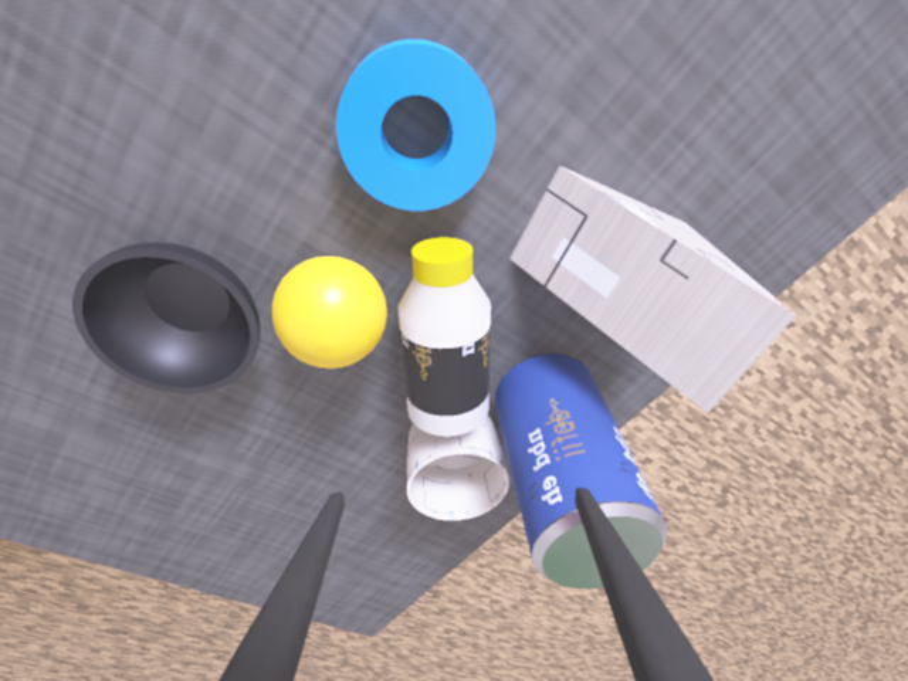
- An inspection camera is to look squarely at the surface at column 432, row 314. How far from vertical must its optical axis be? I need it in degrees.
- approx. 36 deg
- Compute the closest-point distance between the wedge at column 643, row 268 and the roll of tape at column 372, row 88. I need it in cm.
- approx. 4 centimetres
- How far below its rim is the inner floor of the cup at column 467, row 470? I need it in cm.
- approx. 4 centimetres
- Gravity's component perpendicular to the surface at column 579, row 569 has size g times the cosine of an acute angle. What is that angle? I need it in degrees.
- approx. 0 deg
